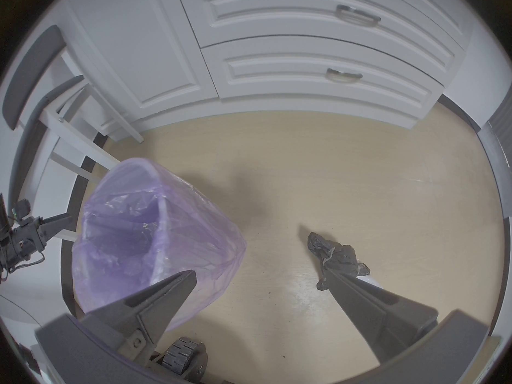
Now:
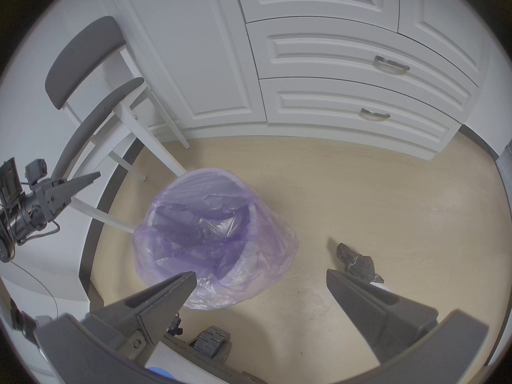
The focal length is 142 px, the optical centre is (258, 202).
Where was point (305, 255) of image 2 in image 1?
[272, 248]
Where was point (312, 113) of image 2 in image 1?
[269, 80]
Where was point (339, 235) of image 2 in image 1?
[312, 220]
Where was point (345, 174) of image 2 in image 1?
[315, 147]
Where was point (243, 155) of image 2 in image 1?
[197, 139]
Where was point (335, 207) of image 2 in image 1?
[304, 186]
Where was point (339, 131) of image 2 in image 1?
[304, 100]
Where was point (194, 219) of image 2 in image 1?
[132, 224]
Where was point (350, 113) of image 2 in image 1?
[314, 75]
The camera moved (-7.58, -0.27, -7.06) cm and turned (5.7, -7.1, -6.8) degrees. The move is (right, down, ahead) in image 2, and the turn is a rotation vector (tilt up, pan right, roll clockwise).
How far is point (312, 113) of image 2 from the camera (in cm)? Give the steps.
Match in image 1: (269, 80)
Lens distortion: too large to triangulate
Estimated depth ≈ 44.2 cm
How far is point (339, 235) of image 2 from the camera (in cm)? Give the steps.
Match in image 1: (312, 220)
Lens distortion: too large to triangulate
Estimated depth ≈ 38.6 cm
